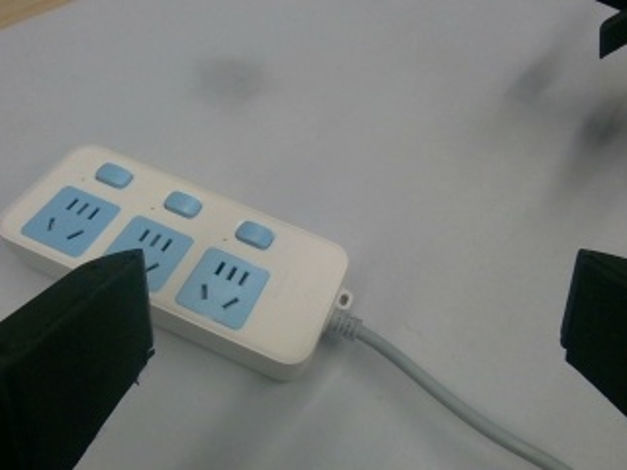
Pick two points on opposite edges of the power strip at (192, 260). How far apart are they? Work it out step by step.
Physical span ≈ 16.5 cm
Opposite edges: (32, 187), (326, 321)
Apparent span = √((326 - 32)² + (321 - 187)²) = 323 px
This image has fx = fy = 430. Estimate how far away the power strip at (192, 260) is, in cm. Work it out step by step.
Depth = focal length × physical span / apparent span = 430 × 16.5 / 323 = 22.0 cm
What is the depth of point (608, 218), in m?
0.301
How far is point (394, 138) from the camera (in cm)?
31.5
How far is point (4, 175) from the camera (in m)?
0.255
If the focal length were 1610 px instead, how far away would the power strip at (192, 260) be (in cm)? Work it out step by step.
Depth = focal length × physical span / apparent span = 1610 × 16.5 / 323 = 82.2 cm
